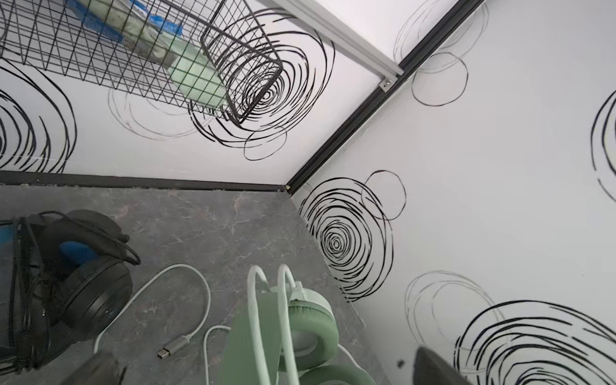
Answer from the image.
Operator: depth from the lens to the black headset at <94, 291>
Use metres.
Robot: 0.338 metres.
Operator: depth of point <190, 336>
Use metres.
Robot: 0.483 metres.
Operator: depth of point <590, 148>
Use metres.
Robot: 0.630 metres.
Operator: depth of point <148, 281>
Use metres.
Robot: 0.485 metres.
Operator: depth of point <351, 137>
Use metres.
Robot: 0.901 metres.
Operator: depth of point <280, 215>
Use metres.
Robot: 0.846 metres.
